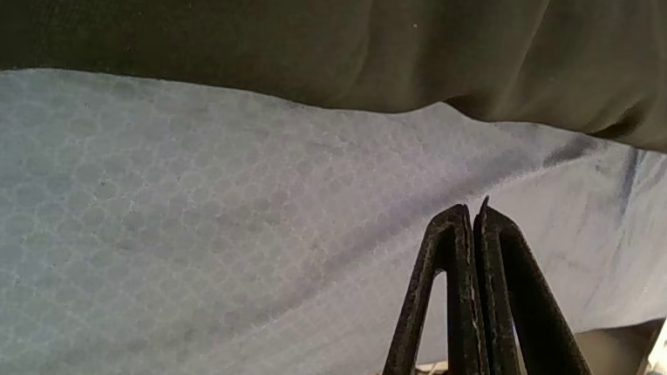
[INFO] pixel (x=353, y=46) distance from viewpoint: 16 cm.
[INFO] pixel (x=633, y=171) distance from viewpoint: 48 cm.
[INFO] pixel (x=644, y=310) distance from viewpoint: 78 cm.
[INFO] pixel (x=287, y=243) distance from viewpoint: 23 cm.
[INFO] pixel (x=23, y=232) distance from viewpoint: 17 cm.
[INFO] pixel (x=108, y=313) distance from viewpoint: 20 cm.
